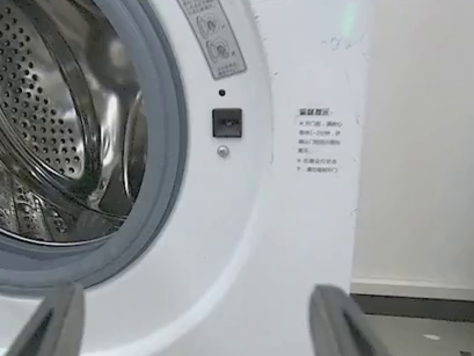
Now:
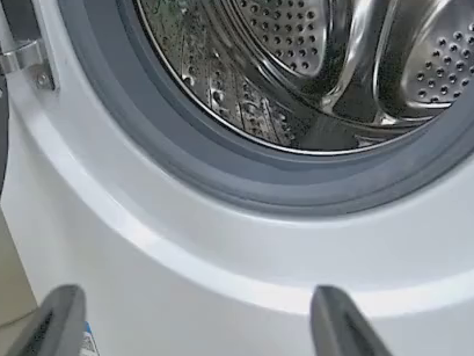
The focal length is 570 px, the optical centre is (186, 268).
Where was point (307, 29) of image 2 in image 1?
[69, 141]
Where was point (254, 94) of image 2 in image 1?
[28, 195]
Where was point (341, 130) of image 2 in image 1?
[101, 222]
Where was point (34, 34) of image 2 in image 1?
out of view
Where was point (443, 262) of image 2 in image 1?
[150, 320]
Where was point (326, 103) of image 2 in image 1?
[92, 200]
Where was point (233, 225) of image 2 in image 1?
out of view
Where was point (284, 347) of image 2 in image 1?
out of view
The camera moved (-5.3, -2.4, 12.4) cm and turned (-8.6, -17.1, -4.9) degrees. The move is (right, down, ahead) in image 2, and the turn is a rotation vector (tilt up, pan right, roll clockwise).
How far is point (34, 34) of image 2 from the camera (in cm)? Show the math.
In image 1: out of view, so can't triangulate
Depth ≈ 46.3 cm
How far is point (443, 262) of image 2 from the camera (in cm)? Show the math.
In image 1: (150, 320)
Lens distortion: small
Without the rotation = (150, 320) rotated by (8.6, 17.1, 4.9) degrees = (322, 238)
Disparity in x = 322 − 443 = -121 px
Pixels from centre = 322 − 186 = 136 px
Depth = (focal length × move right − pixels from centre × move ahead) ÷ disparity = (570 × (-5.3) − 136 × 12.4) ÷ (-121) = (-3021 − 1686.4) ÷ (-121) = -4707.4 ÷ (-121) = 38.9 cm
